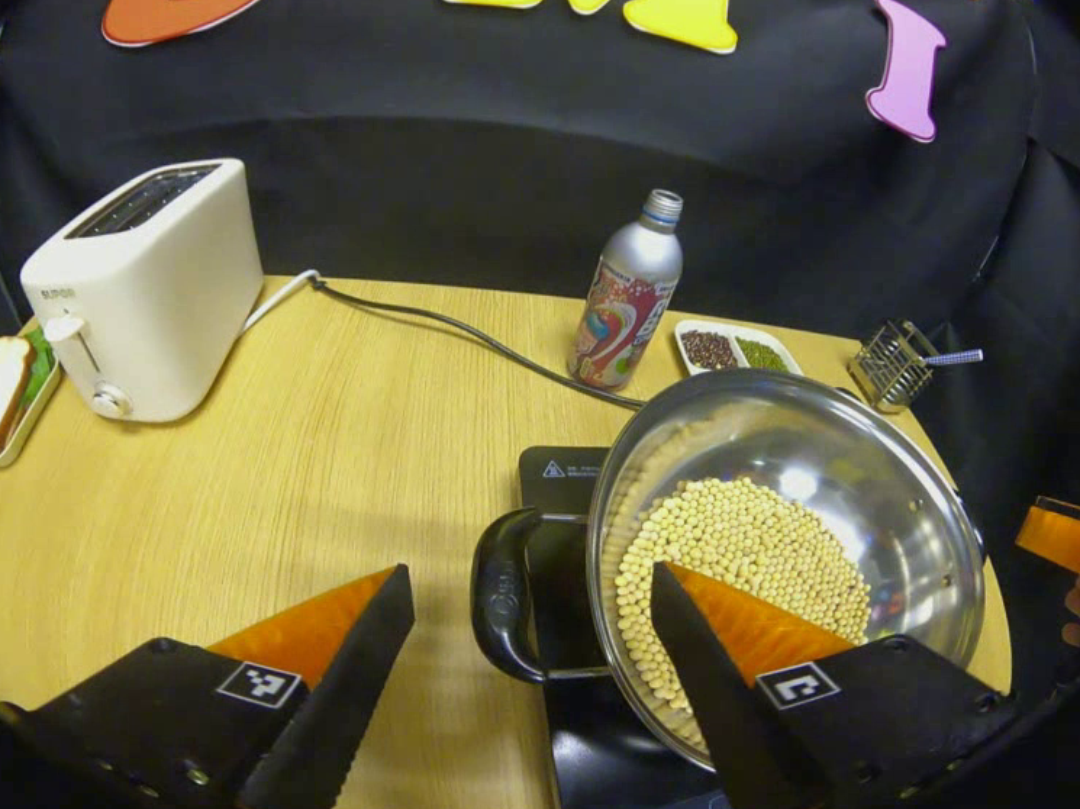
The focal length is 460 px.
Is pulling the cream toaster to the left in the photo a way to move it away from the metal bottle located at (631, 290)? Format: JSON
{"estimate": "yes"}

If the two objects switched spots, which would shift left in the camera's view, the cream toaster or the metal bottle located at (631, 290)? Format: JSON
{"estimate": "the metal bottle"}

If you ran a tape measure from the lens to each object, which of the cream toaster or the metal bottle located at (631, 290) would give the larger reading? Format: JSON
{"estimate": "the metal bottle"}

